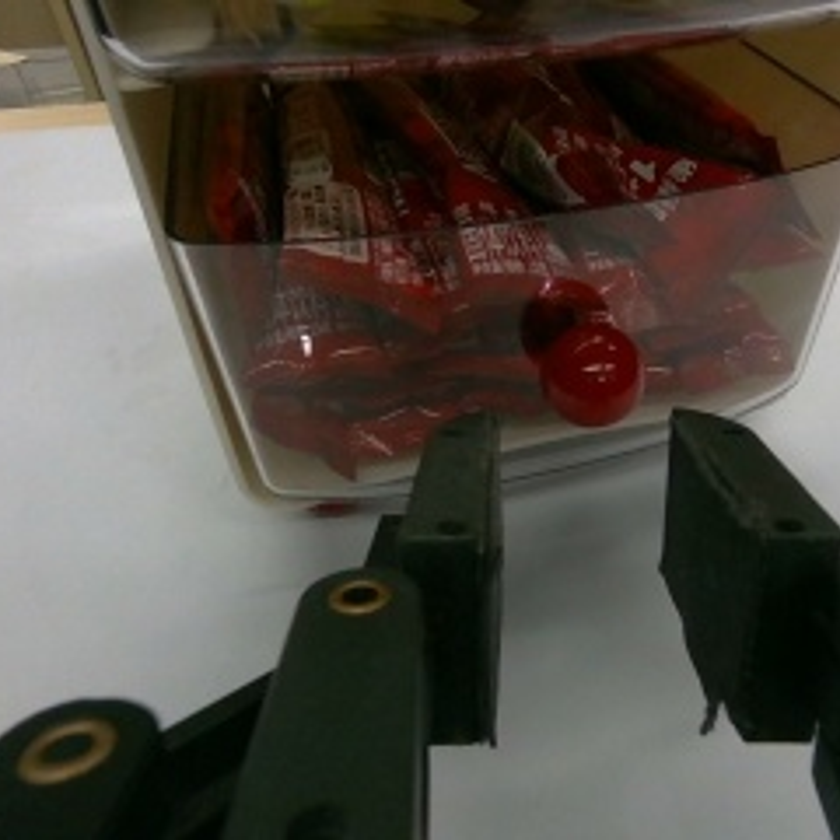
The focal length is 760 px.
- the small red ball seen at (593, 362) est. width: 1.6 cm
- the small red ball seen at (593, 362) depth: 12.0 cm
